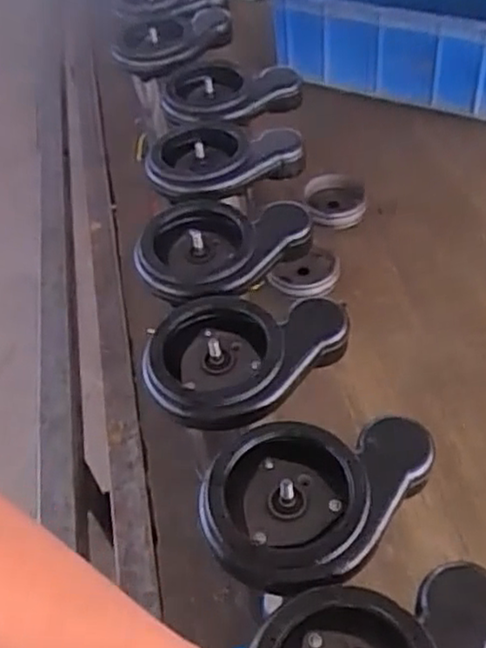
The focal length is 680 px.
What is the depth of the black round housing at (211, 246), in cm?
64.7
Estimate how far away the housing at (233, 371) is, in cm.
55.0
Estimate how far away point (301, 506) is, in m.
0.45
